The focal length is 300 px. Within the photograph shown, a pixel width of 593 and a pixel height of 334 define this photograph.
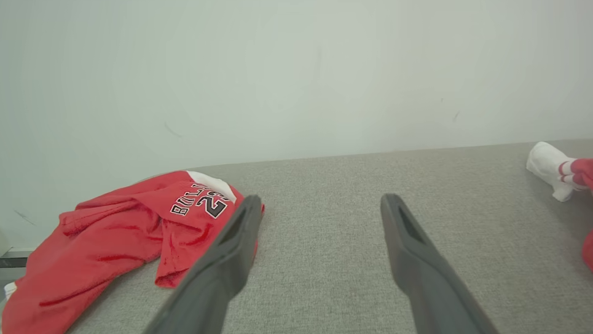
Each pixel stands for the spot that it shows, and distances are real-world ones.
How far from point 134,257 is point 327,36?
1.541ft

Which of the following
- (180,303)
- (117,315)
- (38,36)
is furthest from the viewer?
(38,36)

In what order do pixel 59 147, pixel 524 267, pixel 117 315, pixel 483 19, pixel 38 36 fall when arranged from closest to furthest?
pixel 524 267 < pixel 117 315 < pixel 483 19 < pixel 38 36 < pixel 59 147

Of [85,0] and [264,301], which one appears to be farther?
[85,0]

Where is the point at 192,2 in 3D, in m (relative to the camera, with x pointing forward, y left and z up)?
(0.551, 0.179, 0.286)

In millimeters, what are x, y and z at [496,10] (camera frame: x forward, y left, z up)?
(510, -351, 276)

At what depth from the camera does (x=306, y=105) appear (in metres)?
0.605

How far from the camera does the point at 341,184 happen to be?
0.364 meters

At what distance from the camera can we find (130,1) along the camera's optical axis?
1.833 feet

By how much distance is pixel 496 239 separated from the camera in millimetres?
244

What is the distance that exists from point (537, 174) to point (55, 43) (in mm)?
825

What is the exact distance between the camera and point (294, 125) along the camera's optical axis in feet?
2.046

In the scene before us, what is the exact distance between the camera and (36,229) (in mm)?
792

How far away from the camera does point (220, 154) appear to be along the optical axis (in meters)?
0.663

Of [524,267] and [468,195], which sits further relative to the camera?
[468,195]

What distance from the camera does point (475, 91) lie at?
566 mm

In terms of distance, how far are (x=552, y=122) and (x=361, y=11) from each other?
45.2cm

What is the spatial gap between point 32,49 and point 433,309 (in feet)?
2.651

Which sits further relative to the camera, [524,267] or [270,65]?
[270,65]

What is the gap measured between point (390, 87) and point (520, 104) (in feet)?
0.874

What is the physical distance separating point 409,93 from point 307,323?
502 mm

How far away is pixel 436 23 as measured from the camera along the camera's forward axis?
52.7cm

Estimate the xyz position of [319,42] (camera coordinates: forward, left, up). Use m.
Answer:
(0.558, -0.044, 0.225)
